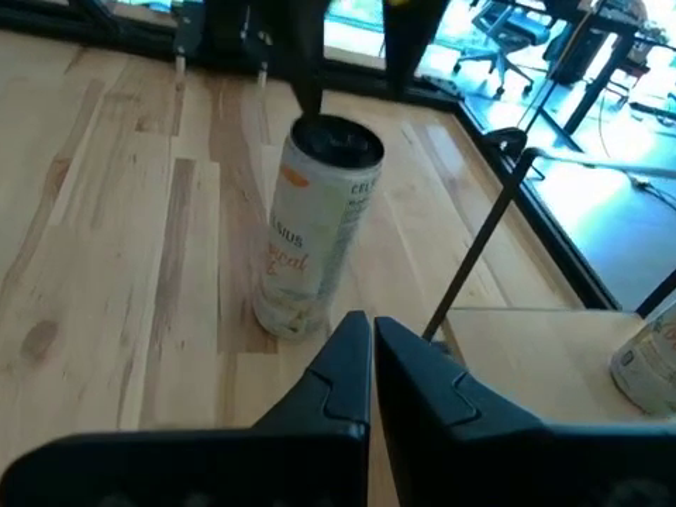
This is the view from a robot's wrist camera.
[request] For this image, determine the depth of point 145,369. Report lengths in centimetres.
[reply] 29.4 cm
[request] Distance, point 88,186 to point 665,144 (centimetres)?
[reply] 445.7 cm
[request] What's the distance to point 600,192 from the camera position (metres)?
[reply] 2.759 m
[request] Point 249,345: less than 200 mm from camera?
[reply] no
